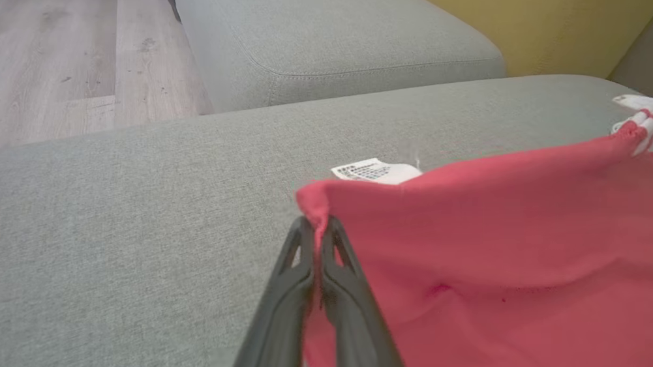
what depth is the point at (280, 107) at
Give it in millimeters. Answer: 365 mm or so.
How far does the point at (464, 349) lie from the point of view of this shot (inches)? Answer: The point at (464, 349) sits about 7 in away.
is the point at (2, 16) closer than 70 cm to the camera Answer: no
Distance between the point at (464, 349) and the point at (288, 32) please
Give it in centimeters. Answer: 53 cm or so.
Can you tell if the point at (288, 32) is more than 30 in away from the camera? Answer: no
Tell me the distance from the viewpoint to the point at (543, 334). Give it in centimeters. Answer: Roughly 18 cm.
